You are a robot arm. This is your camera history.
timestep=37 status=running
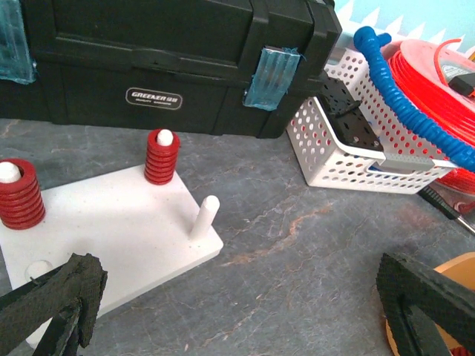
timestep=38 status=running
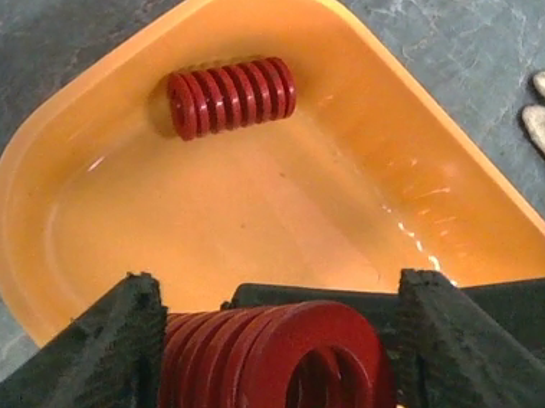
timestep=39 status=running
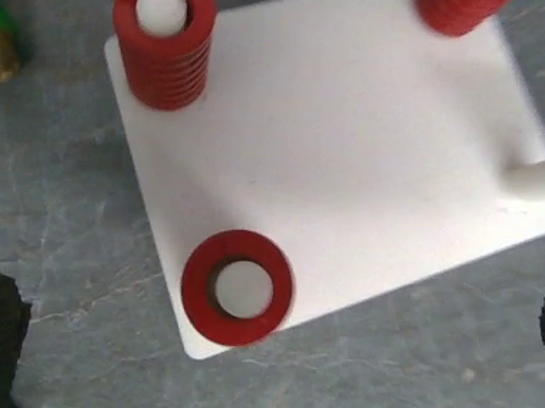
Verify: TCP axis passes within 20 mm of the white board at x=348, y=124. No
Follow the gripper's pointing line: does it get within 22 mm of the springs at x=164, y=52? No
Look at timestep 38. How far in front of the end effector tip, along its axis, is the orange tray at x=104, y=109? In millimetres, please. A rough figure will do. 131 mm
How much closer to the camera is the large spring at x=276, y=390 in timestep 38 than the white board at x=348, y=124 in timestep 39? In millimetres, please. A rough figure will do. 139 mm
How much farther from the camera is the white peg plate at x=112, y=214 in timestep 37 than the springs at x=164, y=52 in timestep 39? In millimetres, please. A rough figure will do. 98 mm
